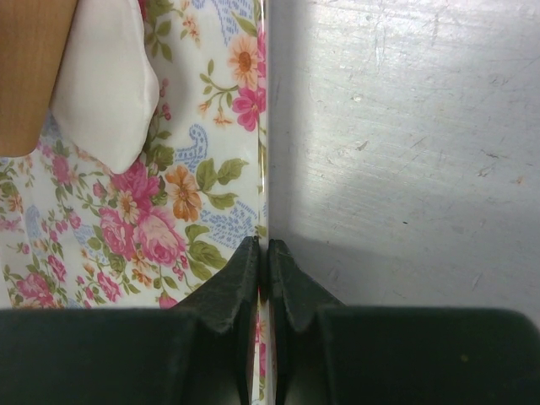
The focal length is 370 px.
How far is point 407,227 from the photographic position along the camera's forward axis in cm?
12.2

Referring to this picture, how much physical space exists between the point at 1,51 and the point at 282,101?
0.397ft

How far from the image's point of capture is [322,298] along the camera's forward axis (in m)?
0.087

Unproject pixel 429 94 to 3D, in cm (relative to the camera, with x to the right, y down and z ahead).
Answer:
(4.7, -3.2, 10.7)

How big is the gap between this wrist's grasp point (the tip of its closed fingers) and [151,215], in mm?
63

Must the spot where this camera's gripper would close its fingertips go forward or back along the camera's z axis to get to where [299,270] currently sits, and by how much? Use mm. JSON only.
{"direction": "back", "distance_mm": 43}

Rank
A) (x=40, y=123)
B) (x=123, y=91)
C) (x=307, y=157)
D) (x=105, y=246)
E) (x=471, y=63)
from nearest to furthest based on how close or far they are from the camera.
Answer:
(x=471, y=63), (x=307, y=157), (x=123, y=91), (x=40, y=123), (x=105, y=246)

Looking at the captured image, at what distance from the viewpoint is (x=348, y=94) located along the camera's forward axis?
4.68 inches

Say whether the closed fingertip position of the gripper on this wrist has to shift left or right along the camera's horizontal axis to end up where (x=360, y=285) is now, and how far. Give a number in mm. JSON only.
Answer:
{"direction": "right", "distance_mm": 37}

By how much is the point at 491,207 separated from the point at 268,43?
0.088 metres

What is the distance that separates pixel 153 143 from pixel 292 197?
0.069 meters

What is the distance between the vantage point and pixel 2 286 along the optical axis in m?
0.313

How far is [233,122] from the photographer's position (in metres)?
0.140

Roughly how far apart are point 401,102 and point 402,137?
11 mm

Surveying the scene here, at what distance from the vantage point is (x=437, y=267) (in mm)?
121

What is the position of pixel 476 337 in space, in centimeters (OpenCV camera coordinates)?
(1.8, 1.2, 3.2)

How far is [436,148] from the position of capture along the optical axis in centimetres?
11.1

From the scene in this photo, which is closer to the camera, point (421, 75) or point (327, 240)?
point (421, 75)

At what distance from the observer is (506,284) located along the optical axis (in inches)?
4.41

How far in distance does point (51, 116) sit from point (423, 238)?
0.191m

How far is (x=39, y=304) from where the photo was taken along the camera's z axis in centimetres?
26.6

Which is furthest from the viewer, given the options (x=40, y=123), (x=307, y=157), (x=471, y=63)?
(x=40, y=123)

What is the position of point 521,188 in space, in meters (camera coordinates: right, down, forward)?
(0.071, -0.004, 0.103)

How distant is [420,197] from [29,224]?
0.791 feet

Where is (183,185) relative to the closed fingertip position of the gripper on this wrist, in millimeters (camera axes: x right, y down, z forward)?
(-36, -26, 13)

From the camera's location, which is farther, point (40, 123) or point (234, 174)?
point (40, 123)

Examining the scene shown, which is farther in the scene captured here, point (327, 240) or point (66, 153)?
point (66, 153)
